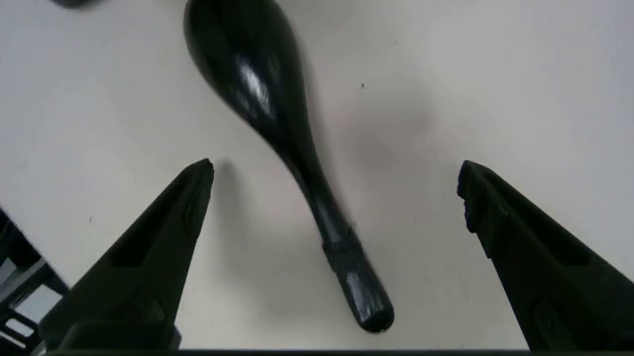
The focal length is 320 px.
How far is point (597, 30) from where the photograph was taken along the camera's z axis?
0.469 ft

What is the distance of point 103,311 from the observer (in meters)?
0.062

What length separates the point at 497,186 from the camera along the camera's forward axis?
101mm

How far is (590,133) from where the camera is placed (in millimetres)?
152

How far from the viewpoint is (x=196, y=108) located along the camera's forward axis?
124 millimetres

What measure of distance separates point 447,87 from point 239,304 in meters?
0.131

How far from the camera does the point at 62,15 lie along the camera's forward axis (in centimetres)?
11.2

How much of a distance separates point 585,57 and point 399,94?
92 millimetres

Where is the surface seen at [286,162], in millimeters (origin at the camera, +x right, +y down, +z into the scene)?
(-10, -6, 122)

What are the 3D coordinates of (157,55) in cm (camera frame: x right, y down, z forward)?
(-5.8, -4.6, 11.9)

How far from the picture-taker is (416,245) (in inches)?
5.85

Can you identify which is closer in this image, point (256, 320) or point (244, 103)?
point (244, 103)

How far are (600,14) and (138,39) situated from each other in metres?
0.196

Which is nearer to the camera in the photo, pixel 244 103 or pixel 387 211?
pixel 244 103

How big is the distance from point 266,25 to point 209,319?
0.400ft

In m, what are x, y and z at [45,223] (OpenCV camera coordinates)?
(-0.104, 0.017, 0.124)

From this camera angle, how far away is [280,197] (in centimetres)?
13.5

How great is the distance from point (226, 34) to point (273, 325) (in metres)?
0.122

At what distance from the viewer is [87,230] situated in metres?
0.127

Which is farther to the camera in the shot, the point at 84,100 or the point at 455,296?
the point at 455,296

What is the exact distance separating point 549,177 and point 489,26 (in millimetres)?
77
